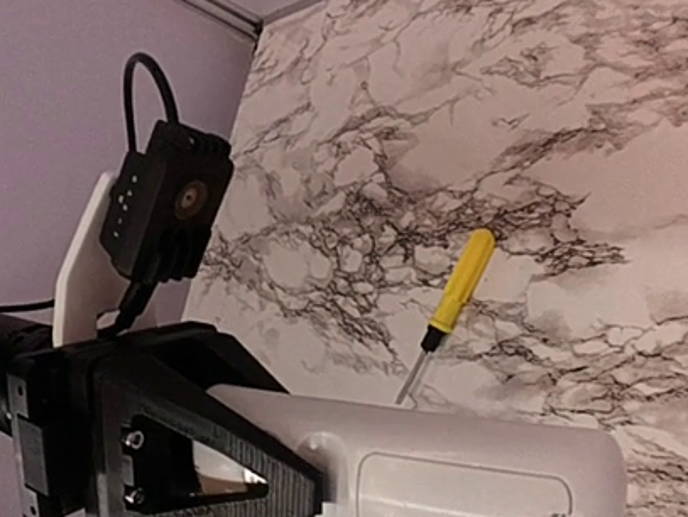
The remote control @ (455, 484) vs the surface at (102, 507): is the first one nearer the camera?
yes

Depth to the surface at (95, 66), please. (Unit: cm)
about 71.5 cm

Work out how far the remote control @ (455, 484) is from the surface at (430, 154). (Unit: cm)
about 38.9 cm

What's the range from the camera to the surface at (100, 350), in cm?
about 18.2 cm

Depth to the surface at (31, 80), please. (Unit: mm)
about 657 mm

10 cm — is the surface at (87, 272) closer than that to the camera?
no

